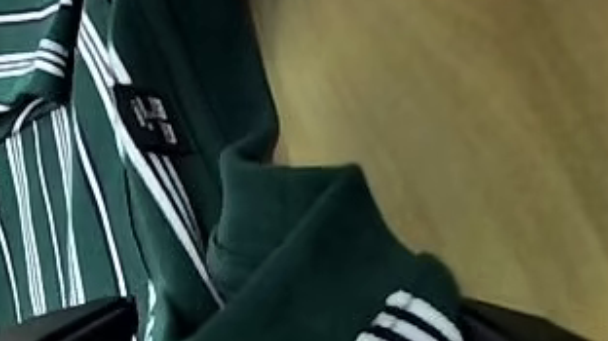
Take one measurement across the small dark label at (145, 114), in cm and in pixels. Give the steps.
True size ~ 1.9 cm
Endpoints: (130, 85), (166, 154)
Apparent size = sqrt((166 - 130)**2 + (154 - 85)**2) = 78 px
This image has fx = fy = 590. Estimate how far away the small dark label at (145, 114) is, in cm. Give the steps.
Distance from the camera = focal length * true size / apparent size = 590 * 1.9 / 78 = 14.4 cm
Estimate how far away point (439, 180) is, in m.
0.115
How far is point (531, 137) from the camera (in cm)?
10.5
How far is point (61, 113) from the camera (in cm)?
20.6
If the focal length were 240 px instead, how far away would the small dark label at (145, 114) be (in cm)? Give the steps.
Distance from the camera = focal length * true size / apparent size = 240 * 1.9 / 78 = 5.8 cm
